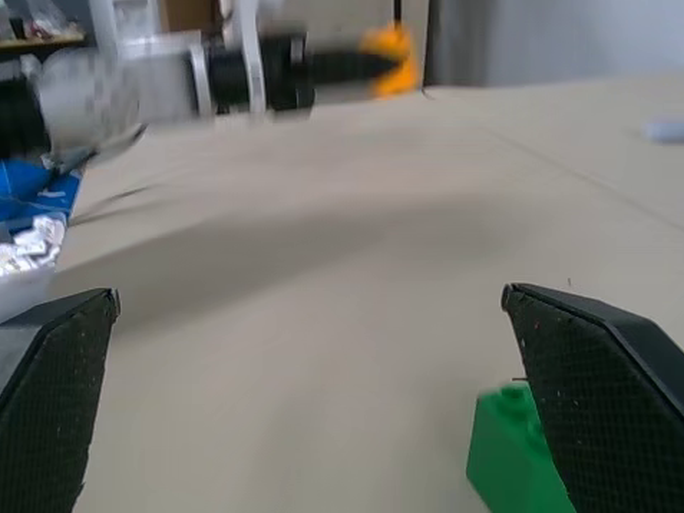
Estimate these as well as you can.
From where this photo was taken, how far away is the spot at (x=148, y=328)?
0.281 m

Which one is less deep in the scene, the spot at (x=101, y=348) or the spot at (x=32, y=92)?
The spot at (x=101, y=348)

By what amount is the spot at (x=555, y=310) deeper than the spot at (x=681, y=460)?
0.025 m

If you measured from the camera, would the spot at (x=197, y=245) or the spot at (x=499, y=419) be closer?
The spot at (x=499, y=419)

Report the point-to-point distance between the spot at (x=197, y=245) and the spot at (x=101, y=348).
0.276 m

